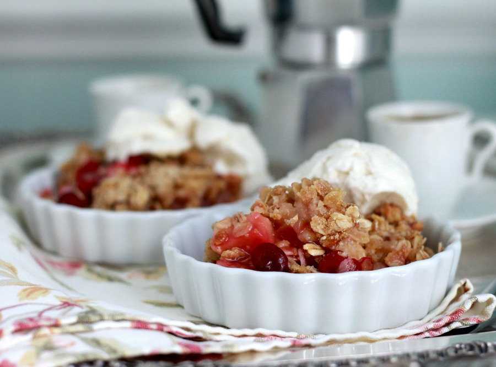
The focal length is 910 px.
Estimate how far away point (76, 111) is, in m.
0.82
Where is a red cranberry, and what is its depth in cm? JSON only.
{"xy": [337, 263], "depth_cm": 36.5}
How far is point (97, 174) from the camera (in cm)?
49.9
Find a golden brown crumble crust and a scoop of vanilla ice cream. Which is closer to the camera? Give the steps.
Golden brown crumble crust: pixel (334, 226), depth ≈ 36.8 cm
Scoop of vanilla ice cream: pixel (188, 135), depth ≈ 52.6 cm
Comparison: 36.8 < 52.6
Closer: golden brown crumble crust
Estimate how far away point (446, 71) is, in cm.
78.7
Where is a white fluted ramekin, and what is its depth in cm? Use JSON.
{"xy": [306, 290], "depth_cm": 35.9}
